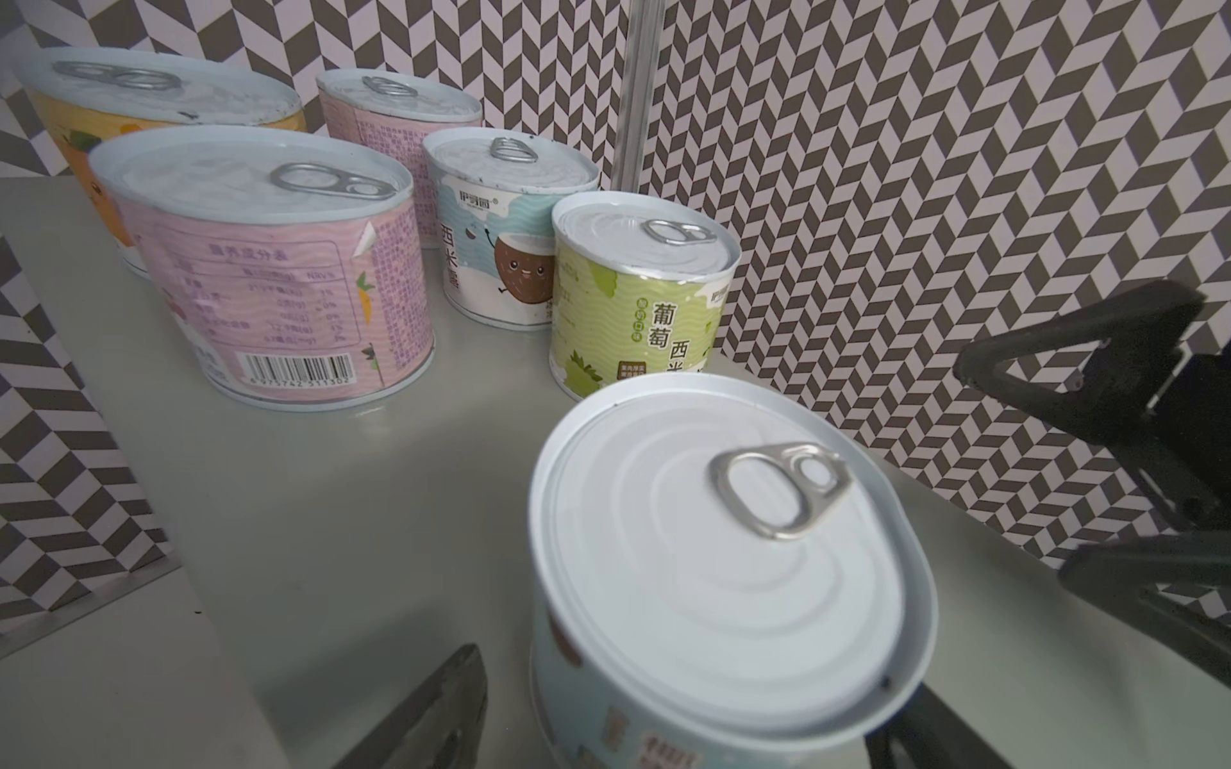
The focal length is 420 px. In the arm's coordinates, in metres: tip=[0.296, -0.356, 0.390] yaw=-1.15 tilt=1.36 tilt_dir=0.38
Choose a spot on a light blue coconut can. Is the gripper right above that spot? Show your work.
Light blue coconut can: at (737, 588)
Going straight down, the gripper lands at: (659, 668)
Offset right in the picture ≈ 0.006 m
Offset up in the picture ≈ -0.004 m
Picture right, in the arm's axes = (cos(yaw), sin(yaw)) = (cos(-1.15), sin(-1.15)) = (0.408, -0.913)
Picture up, in the arm's axes = (-sin(yaw), cos(yaw)) = (0.913, 0.408)
Move = offset right * picture right + offset up * picture up = 0.006 * (0.408, -0.913) + (-0.004) * (0.913, 0.408) = (-0.001, -0.007) m
Target = tip + move = (0.296, -0.356) + (-0.001, -0.007) = (0.295, -0.363) m
Distance to move = sqrt((-0.001)^2 + (-0.007)^2) = 0.007 m
Lined up (within 0.02 m)? 0.007 < 0.02, so yes
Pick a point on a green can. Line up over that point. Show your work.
Green can: at (647, 260)
Going straight down, the gripper lands at: (659, 668)
Offset right in the picture ≈ -0.011 m
Offset up in the picture ≈ 0.115 m
Picture right, in the arm's axes = (cos(yaw), sin(yaw)) = (cos(-1.15), sin(-1.15)) = (0.408, -0.913)
Picture up, in the arm's axes = (-sin(yaw), cos(yaw)) = (0.913, 0.408)
Move = offset right * picture right + offset up * picture up = -0.011 * (0.408, -0.913) + 0.115 * (0.913, 0.408) = (0.101, 0.057) m
Target = tip + move = (0.296, -0.356) + (0.101, 0.057) = (0.397, -0.299) m
Distance to move = sqrt(0.101^2 + 0.057^2) = 0.116 m
Lined up to begin with (within 0.02 m)? 0.116 >= 0.02, so no
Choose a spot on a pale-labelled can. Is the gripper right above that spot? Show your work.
Pale-labelled can: at (502, 174)
Going straight down, the gripper lands at: (659, 668)
Offset right in the picture ≈ -0.076 m
Offset up in the picture ≈ 0.165 m
Picture right, in the arm's axes = (cos(yaw), sin(yaw)) = (cos(-1.15), sin(-1.15)) = (0.408, -0.913)
Picture up, in the arm's axes = (-sin(yaw), cos(yaw)) = (0.913, 0.408)
Move = offset right * picture right + offset up * picture up = -0.076 * (0.408, -0.913) + 0.165 * (0.913, 0.408) = (0.120, 0.137) m
Target = tip + move = (0.296, -0.356) + (0.120, 0.137) = (0.416, -0.219) m
Distance to move = sqrt(0.120^2 + 0.137^2) = 0.182 m
Lined up (within 0.02 m)? 0.182 >= 0.02, so no
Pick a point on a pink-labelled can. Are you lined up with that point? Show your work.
Pink-labelled can: at (267, 220)
Going straight down, the gripper lands at: (659, 668)
Offset right in the picture ≈ -0.114 m
Offset up in the picture ≈ 0.078 m
Picture right, in the arm's axes = (cos(yaw), sin(yaw)) = (cos(-1.15), sin(-1.15)) = (0.408, -0.913)
Picture up, in the arm's axes = (-sin(yaw), cos(yaw)) = (0.913, 0.408)
Move = offset right * picture right + offset up * picture up = -0.114 * (0.408, -0.913) + 0.078 * (0.913, 0.408) = (0.025, 0.136) m
Target = tip + move = (0.296, -0.356) + (0.025, 0.136) = (0.321, -0.220) m
Distance to move = sqrt(0.025^2 + 0.136^2) = 0.138 m
Lined up (within 0.02 m)? 0.138 >= 0.02, so no
